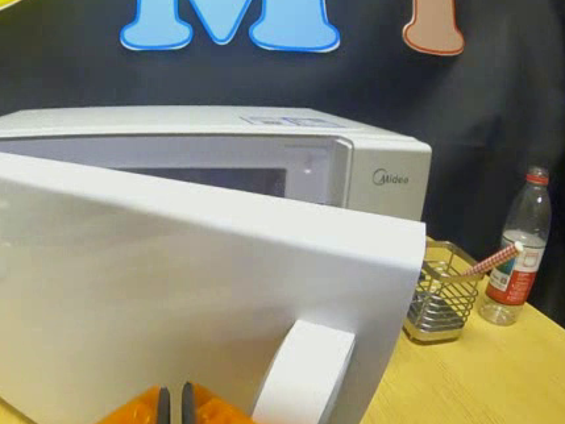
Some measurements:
| distance from camera to pixel 358,202 | 0.318 m |
| point-to-point distance the half-open microwave door at 169,310–pixel 30,52 | 0.613 m |
| the half-open microwave door at 169,310 vs pixel 102,375 nearer | The half-open microwave door at 169,310 |
| pixel 327,339 vs pixel 30,52 farther | Pixel 30,52 |
